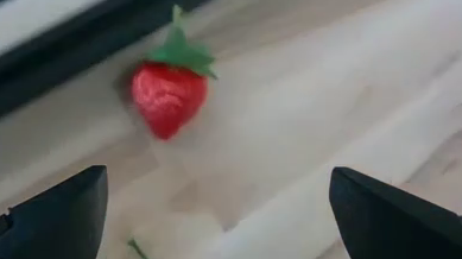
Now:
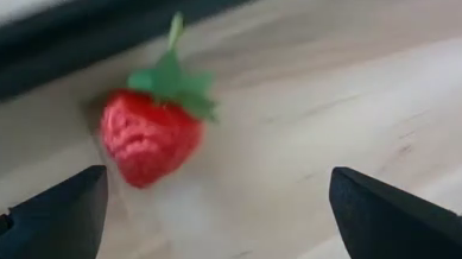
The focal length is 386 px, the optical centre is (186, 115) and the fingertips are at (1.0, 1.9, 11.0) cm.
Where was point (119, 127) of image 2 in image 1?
[146, 87]
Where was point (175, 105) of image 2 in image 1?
[185, 68]
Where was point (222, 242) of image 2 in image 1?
[235, 177]
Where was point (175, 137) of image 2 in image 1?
[188, 92]
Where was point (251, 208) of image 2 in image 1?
[255, 147]
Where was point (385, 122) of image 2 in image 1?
[349, 69]
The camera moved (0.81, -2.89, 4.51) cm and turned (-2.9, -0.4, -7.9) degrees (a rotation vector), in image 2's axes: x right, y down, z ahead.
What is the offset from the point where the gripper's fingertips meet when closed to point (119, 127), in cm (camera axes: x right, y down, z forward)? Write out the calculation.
In image 1: (146, 87)
Lens distortion: small
Corrected for the turn = (146, 87) rotated by (2.9, 0.4, 7.9) degrees = (154, 62)
Parallax in y = 62 − 127 = -65 px
Pixels from centre = 62 − 115 = -53 px
Depth = (focal length × move down − pixels from centre × move ahead) ÷ parallax = (386 × (-2.89) − (-53) × 4.51) ÷ (-65) = (-1115.54 − (-239.03)) ÷ (-65) = -876.51 ÷ (-65) = 13.5 cm
Right of the camera = (x − centre x) × depth ÷ focal length = (119 − 186) × 13.5 ÷ 386 = -2.3 cm
Down from the camera = (y − centre y) × depth ÷ focal length = (127 − 115) × 13.5 ÷ 386 = 0.4 cm
Offset = (right, down, depth) − fingertips = (-2.3, 0.4, 13.5) − (1.0, 1.9, 11.0) = (-3.3, -1.5, 2.5) cm
Between the fingers? no
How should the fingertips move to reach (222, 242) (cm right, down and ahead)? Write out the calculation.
In image 1: (235, 177)
Lens distortion: small
Corrected for the turn = (235, 177) rotated by (2.9, 0.4, 7.9) degrees = (230, 163)
Parallax in y = 163 − 242 = -79 px
Pixels from centre = 163 − 115 = 48 px
Depth = (focal length × move down − pixels from centre × move ahead) ÷ parallax = (386 × (-2.89) − 48 × 4.51) ÷ (-79) = (-1115.54 − 216.48) ÷ (-79) = -1332.02 ÷ (-79) = 16.9 cm
Right of the camera = (x − centre x) × depth ÷ focal length = (222 − 186) × 16.9 ÷ 386 = 1.6 cm
Down from the camera = (y − centre y) × depth ÷ focal length = (242 − 115) × 16.9 ÷ 386 = 5.6 cm
Offset = (right, down, depth) − fingertips = (1.6, 5.6, 16.9) − (1.0, 1.9, 11.0) = (0.6, 3.7, 5.9) cm
Between the fingers? no
